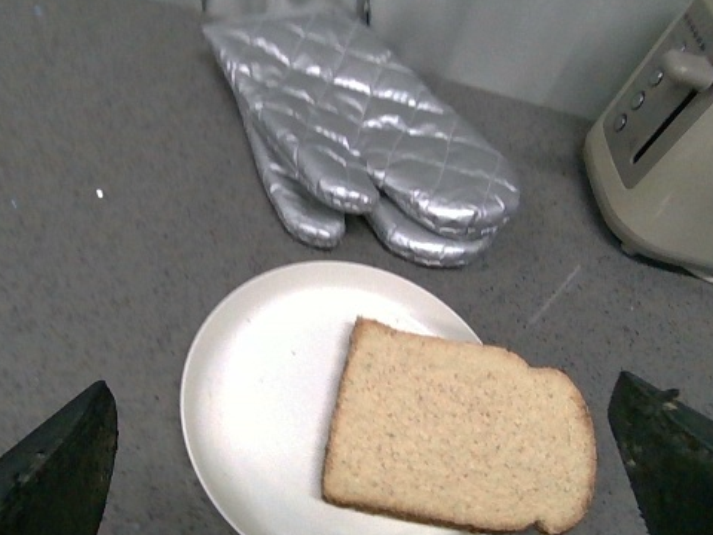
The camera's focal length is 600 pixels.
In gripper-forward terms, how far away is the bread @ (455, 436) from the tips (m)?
0.157
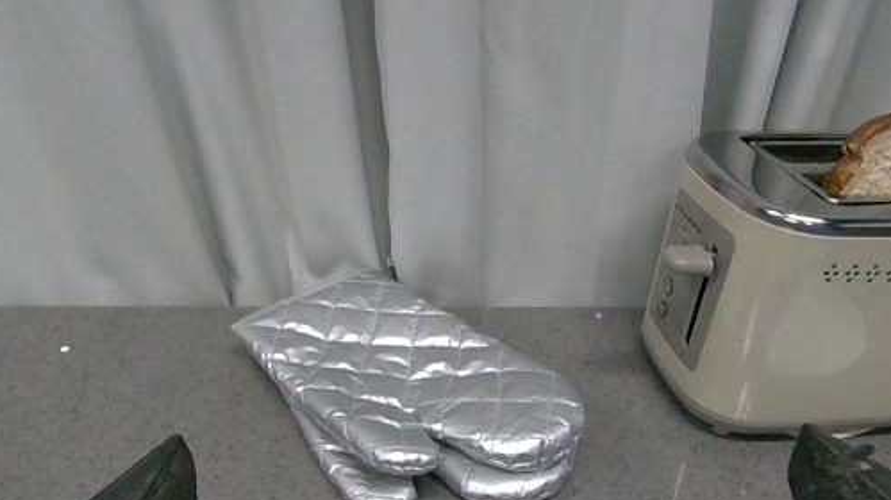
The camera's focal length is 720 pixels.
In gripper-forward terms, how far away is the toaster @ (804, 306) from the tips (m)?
0.318
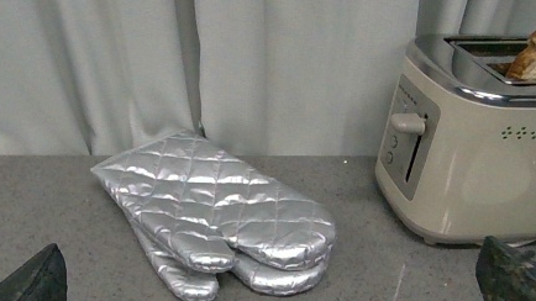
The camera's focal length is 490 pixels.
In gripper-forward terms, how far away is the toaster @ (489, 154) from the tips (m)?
0.316
